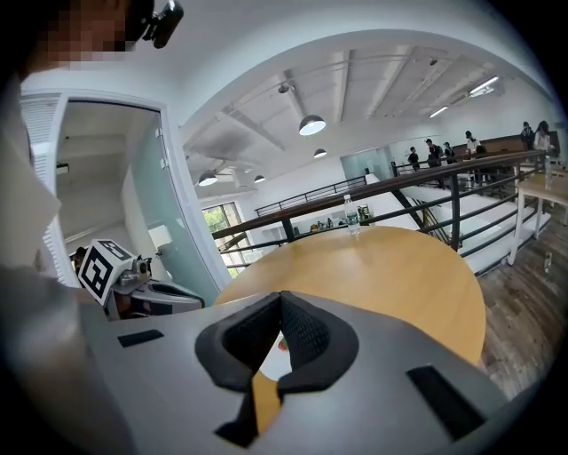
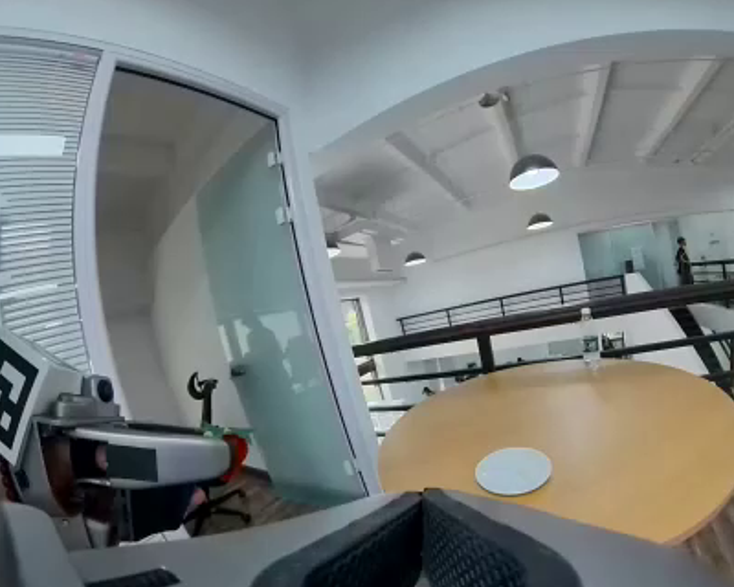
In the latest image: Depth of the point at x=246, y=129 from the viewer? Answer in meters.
~1.778 m

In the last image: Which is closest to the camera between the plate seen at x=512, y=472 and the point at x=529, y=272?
the plate seen at x=512, y=472

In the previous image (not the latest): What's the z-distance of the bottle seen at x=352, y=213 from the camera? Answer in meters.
~0.720 m

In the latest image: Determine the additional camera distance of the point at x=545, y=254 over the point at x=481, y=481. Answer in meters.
~4.419 m

